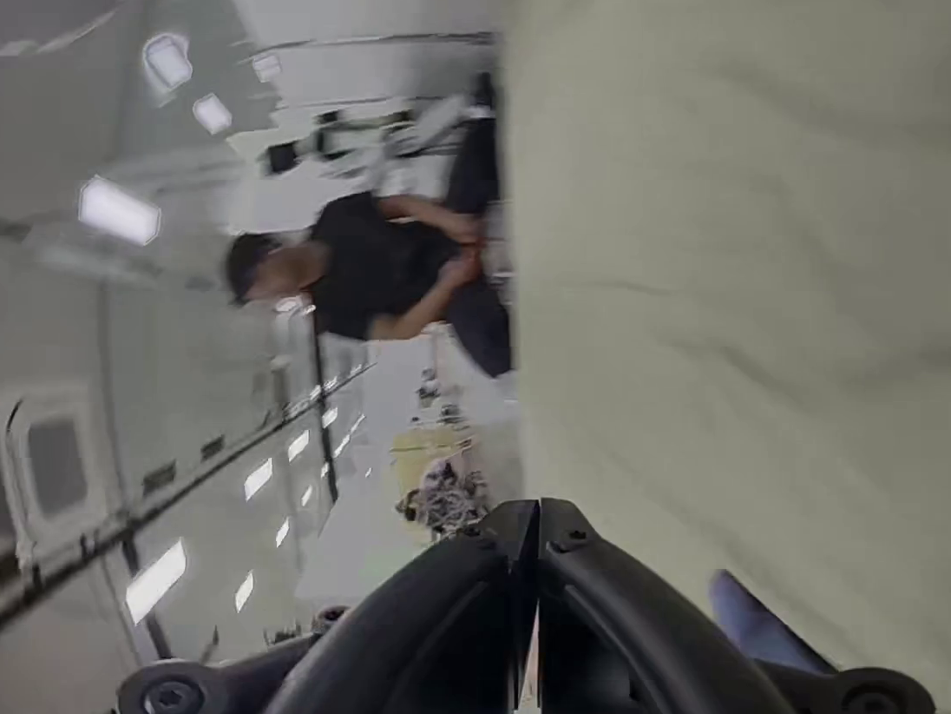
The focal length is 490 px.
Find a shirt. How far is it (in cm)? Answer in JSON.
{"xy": [384, 265], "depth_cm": 154.1}
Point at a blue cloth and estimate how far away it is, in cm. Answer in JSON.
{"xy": [749, 622], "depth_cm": 25.8}
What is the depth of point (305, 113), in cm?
412.2
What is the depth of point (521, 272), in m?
0.94
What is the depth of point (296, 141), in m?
2.42
